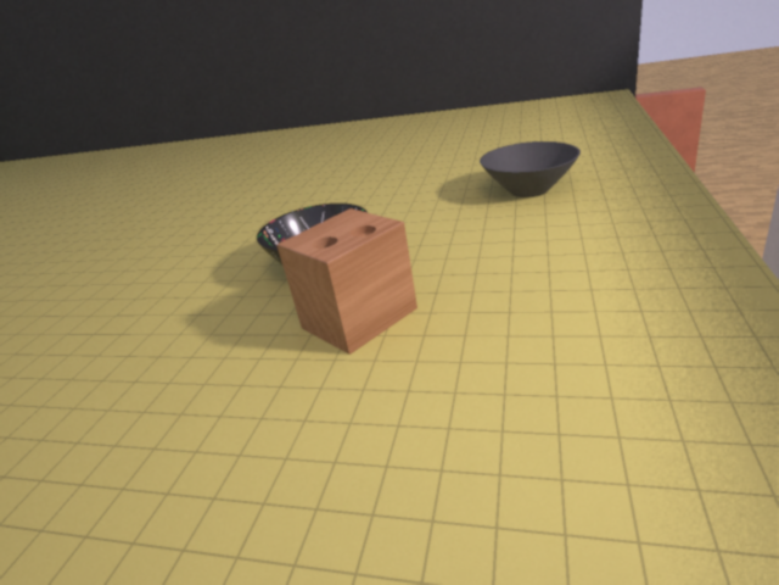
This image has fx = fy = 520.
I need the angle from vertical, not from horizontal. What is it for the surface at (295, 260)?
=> about 0°
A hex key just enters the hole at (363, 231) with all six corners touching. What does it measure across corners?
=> about 1.7cm
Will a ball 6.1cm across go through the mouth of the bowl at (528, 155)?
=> yep
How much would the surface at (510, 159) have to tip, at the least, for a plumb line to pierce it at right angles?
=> about 52°
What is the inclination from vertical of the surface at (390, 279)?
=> about 0°
